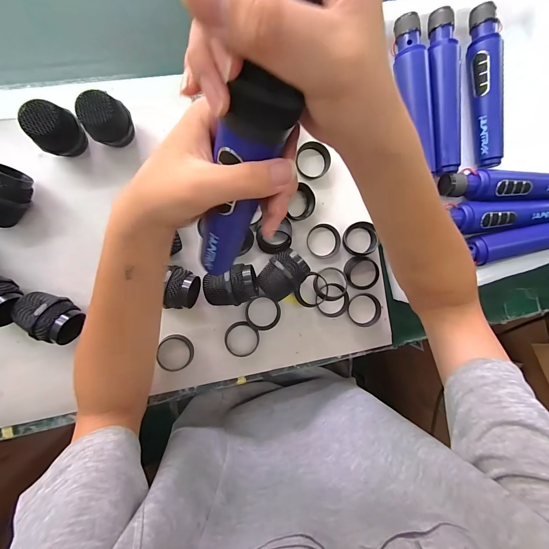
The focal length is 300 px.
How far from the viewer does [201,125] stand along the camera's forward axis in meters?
0.18

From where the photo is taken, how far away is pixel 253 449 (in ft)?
1.32

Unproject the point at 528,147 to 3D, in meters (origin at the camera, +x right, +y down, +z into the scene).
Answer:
(0.475, -0.236, 0.543)

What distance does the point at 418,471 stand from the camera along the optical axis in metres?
0.26

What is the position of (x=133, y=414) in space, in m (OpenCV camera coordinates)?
(-0.145, 0.144, 0.313)

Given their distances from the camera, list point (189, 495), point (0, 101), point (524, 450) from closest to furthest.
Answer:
point (524, 450), point (189, 495), point (0, 101)

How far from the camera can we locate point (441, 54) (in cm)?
35.4

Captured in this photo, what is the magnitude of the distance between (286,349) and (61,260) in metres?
0.29

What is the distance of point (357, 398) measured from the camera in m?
0.39

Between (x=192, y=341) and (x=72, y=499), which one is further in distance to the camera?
(x=192, y=341)

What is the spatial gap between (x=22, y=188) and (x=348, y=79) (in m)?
0.36

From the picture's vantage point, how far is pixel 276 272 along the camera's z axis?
1.117ft

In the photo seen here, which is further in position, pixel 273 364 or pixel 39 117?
pixel 273 364

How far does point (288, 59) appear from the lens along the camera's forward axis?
0.12 meters

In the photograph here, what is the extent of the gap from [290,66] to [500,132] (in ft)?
1.25

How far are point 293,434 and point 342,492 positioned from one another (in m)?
0.12

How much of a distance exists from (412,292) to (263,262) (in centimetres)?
17.8

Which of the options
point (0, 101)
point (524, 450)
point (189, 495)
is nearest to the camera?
point (524, 450)

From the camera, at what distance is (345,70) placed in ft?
0.40

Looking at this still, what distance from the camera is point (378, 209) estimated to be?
245 millimetres

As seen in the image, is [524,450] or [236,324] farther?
[236,324]

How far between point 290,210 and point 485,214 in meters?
0.24

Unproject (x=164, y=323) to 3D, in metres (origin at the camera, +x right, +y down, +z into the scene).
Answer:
(-0.134, 0.060, 0.371)
